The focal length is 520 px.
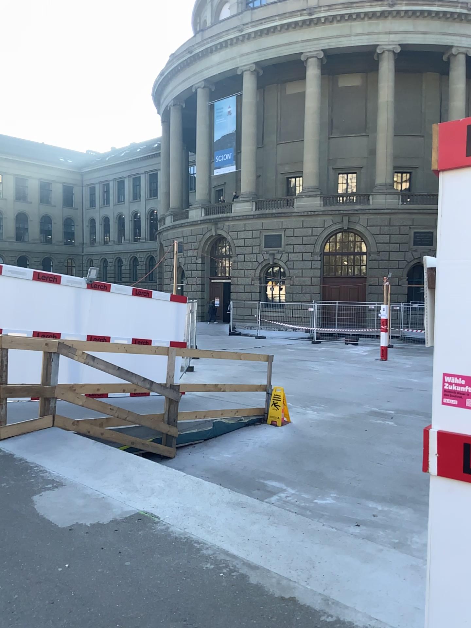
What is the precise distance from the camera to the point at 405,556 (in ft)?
9.71

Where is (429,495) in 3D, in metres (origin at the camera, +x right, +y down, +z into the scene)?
(0.65, 0.63, 1.74)

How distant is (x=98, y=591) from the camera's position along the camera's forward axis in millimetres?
2654

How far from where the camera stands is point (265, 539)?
316 centimetres

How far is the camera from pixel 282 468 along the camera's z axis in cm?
428

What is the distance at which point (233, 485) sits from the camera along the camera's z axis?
3986mm

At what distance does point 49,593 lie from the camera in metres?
2.63

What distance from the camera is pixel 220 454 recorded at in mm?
4695

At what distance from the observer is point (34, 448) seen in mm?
4766

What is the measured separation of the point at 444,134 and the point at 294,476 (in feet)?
10.3

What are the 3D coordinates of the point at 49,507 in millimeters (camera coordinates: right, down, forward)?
(-1289, 1395, 3613)

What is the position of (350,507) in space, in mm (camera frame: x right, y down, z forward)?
(797, 1376, 3564)

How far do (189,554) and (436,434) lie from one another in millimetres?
1906

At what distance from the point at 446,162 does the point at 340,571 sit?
223cm

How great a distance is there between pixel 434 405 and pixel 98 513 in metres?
2.67

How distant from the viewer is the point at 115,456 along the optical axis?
4641 mm
